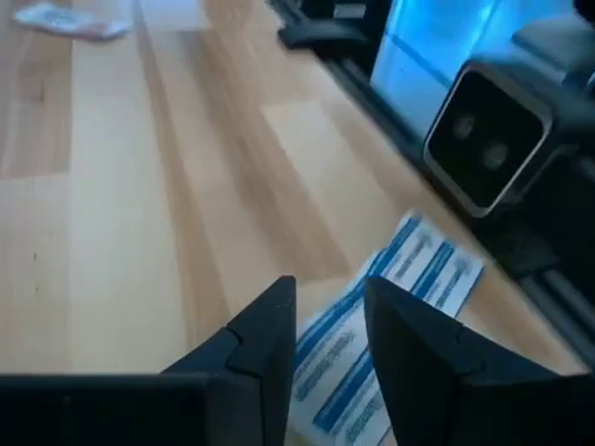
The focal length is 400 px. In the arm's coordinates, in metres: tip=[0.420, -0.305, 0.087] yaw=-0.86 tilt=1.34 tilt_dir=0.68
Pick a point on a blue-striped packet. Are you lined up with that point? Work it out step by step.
Blue-striped packet: pixel (336, 414)
Going straight down, the gripper lands at: (322, 345)
Offset right in the image ~ 0.004 m
Offset up in the image ~ -0.020 m
Image right, in the arm's axes = (cos(yaw), sin(yaw)) = (cos(-0.86), sin(-0.86)) = (0.652, -0.758)
Image up, in the arm's axes = (-sin(yaw), cos(yaw)) = (0.758, 0.652)
Move = offset right * image right + offset up * image up = 0.004 * (0.652, -0.758) + (-0.020) * (0.758, 0.652) = (-0.013, -0.016) m
Goal = tip + move = (0.420, -0.305) + (-0.013, -0.016) = (0.407, -0.321) m
Length of the move = sqrt((-0.013)**2 + (-0.016)**2) = 0.021 m
Lined up (within 0.02 m)? 0.021 >= 0.02, so no
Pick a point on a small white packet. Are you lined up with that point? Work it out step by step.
Small white packet: pixel (50, 17)
Going straight down, the gripper lands at: (322, 345)
Offset right in the image ~ -0.173 m
Offset up in the image ~ 0.203 m
Image right, in the arm's axes = (cos(yaw), sin(yaw)) = (cos(-0.86), sin(-0.86)) = (0.652, -0.758)
Image up, in the arm's axes = (-sin(yaw), cos(yaw)) = (0.758, 0.652)
Move = offset right * image right + offset up * image up = -0.173 * (0.652, -0.758) + 0.203 * (0.758, 0.652) = (0.041, 0.263) m
Goal = tip + move = (0.420, -0.305) + (0.041, 0.263) = (0.461, -0.042) m
Length of the move = sqrt(0.041**2 + 0.263**2) = 0.266 m
Lined up (within 0.02 m)? 0.266 >= 0.02, so no
